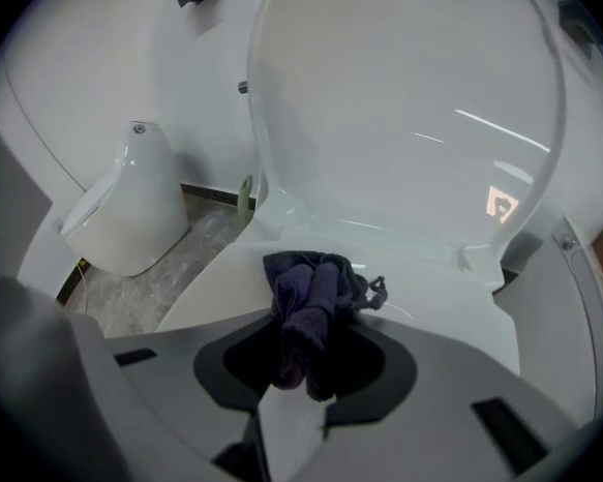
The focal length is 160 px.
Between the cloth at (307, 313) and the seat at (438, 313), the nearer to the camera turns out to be the cloth.
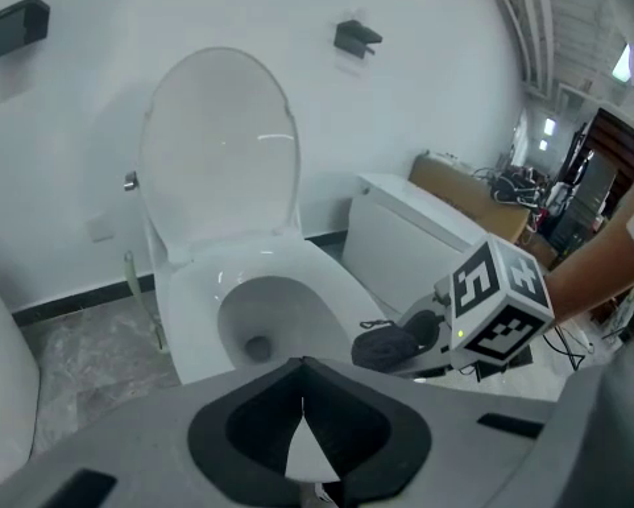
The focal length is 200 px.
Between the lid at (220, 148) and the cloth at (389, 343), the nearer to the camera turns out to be the cloth.
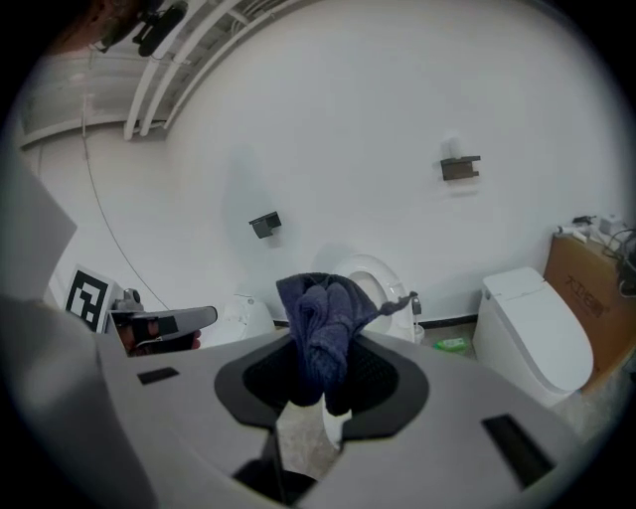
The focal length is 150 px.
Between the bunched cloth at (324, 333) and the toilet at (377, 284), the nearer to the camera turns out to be the bunched cloth.
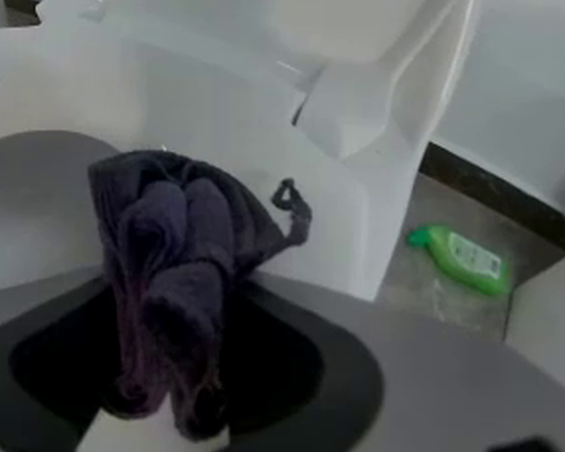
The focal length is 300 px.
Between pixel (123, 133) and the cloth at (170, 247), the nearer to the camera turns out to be the cloth at (170, 247).
